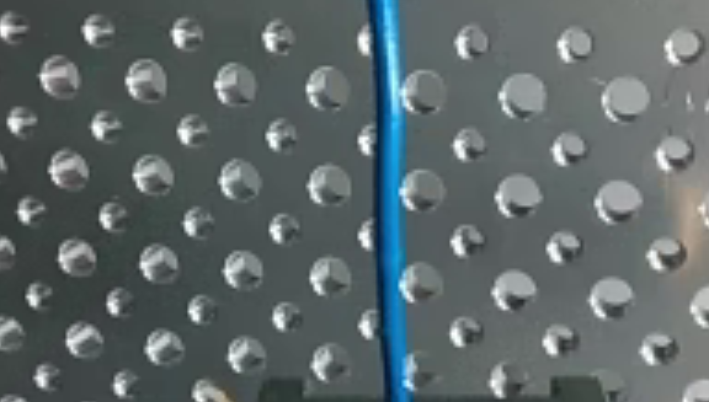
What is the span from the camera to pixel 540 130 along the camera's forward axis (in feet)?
0.72

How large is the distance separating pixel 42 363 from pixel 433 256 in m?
0.10

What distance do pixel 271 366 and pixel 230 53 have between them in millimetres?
69

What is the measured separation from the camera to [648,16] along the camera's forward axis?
21.0 cm

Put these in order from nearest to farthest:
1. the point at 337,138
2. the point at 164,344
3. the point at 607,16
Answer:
the point at 607,16
the point at 337,138
the point at 164,344

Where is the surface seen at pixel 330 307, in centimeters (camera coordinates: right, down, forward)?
(-0.5, 2.3, 24.0)

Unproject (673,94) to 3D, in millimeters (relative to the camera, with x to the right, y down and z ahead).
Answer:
(61, -20, 211)

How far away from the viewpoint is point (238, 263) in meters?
0.24

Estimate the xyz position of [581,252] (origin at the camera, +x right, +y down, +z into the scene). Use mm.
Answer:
(46, 10, 223)

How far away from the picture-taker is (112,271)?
0.830 feet

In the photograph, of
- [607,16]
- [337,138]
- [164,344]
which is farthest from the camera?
[164,344]

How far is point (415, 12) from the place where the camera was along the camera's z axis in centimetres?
22.2

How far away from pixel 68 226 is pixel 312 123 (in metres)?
0.06

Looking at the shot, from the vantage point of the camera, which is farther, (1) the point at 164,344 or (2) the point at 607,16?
(1) the point at 164,344

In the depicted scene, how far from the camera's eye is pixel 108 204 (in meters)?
0.25

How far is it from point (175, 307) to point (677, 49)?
12.1cm

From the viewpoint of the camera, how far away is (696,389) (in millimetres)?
223

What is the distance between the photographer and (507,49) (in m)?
0.22

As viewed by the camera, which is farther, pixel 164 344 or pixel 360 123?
pixel 164 344

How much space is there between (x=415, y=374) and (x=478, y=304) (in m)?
0.02

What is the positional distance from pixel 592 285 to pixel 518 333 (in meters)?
0.02

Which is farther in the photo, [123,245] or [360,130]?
[123,245]

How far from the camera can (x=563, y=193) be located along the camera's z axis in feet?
0.72
